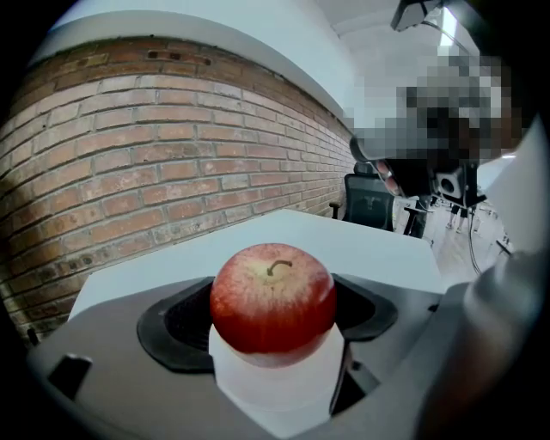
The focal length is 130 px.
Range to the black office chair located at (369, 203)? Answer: Looks like 1068 millimeters.
